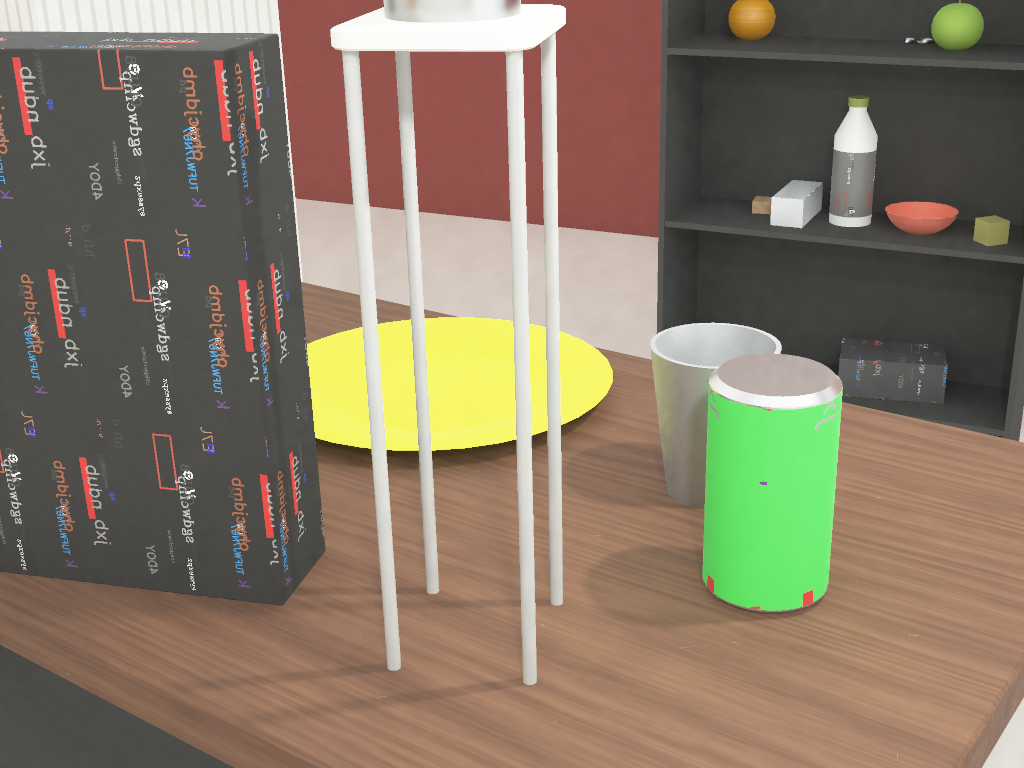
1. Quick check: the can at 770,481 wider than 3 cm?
Yes
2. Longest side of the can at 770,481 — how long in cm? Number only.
13.3
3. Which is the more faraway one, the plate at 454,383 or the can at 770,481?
plate
